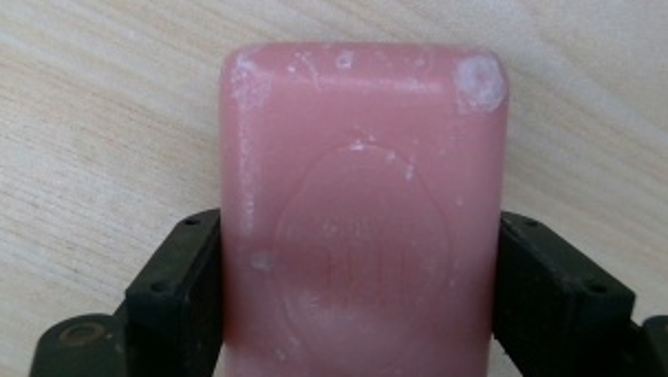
What is the Euclidean distance between the point at 71,239 and the pink soap bar at 362,241? Measure in millimetres. Format: JSON
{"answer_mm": 85}
Measured from the camera, is the point at 122,212 farther than the pink soap bar at 362,241? Format: JSON
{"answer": true}
Guess how far the point at 287,322 is from the lens. Measure in millimetres. Format: JSON
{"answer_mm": 81}
From where this photo was taken, how far away is the point at 435,60? Measure in millimetres. Format: JSON
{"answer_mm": 77}
